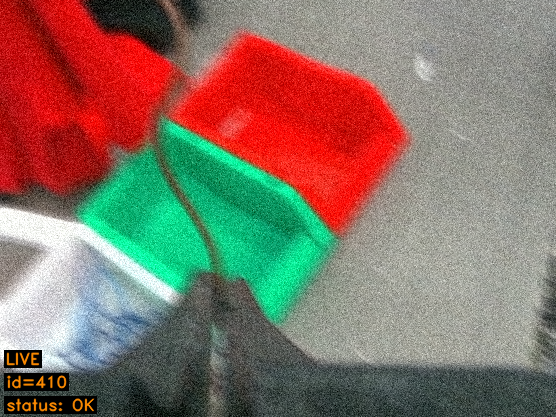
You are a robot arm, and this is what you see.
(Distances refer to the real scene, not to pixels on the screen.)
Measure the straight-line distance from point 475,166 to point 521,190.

4.4cm

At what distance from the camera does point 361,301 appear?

47.1cm

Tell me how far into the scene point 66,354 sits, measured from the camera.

46.6cm

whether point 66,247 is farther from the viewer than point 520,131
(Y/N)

N

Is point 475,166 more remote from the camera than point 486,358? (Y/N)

Y

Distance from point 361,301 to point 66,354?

26.3cm

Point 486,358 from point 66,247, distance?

34.9cm

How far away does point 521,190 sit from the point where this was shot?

50.5cm

